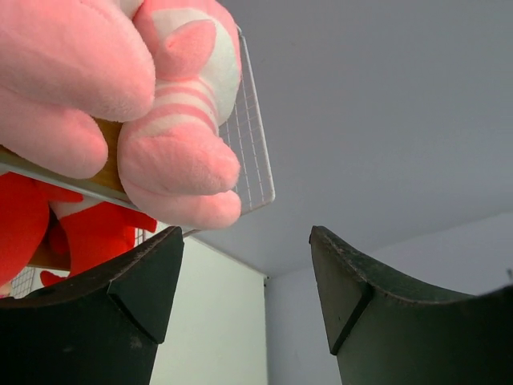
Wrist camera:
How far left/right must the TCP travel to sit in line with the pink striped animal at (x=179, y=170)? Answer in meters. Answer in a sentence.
The lateral offset of the pink striped animal at (x=179, y=170) from the gripper fingertips is 0.04 meters to the left.
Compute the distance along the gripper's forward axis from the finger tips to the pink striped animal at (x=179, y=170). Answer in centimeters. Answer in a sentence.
Along where the gripper points, the separation between its tips and the pink striped animal at (x=179, y=170) is 3 centimeters.
